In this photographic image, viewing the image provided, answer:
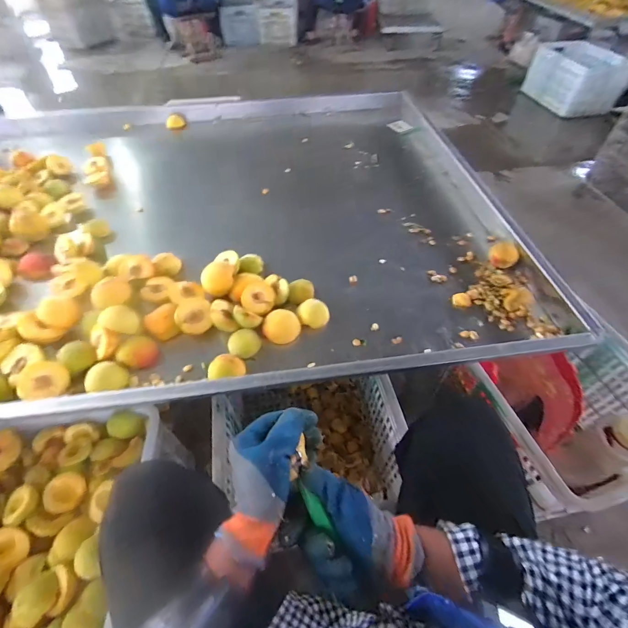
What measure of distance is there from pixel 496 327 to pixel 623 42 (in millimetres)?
1971

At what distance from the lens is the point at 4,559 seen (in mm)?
520

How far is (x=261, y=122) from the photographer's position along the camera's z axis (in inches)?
46.42

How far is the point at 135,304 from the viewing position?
63.2 cm

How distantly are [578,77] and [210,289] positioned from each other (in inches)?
85.95

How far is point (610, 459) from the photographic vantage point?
675mm

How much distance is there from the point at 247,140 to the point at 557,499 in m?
1.31

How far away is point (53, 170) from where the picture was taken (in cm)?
88.2

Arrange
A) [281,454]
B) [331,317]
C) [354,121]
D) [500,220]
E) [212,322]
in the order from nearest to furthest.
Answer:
[281,454]
[212,322]
[331,317]
[500,220]
[354,121]

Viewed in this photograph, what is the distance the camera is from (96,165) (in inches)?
35.01

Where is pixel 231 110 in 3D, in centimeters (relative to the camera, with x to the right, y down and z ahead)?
(-28.7, -70.8, 116.9)

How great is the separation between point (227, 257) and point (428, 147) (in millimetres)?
752

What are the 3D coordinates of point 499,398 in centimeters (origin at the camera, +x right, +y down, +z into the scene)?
(35.7, 16.3, 64.8)

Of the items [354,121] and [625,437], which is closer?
[625,437]

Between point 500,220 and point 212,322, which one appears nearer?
point 212,322

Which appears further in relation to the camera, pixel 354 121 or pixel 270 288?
pixel 354 121

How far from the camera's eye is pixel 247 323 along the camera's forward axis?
1.881 ft

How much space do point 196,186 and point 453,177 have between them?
3.069ft

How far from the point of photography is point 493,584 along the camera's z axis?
30.9 centimetres

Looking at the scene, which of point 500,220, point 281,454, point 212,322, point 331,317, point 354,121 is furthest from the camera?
point 354,121

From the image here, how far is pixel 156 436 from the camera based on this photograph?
62.7 cm

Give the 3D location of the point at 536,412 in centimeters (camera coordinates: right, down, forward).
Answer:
(53.3, 23.7, 80.6)

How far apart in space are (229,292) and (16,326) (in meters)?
0.34
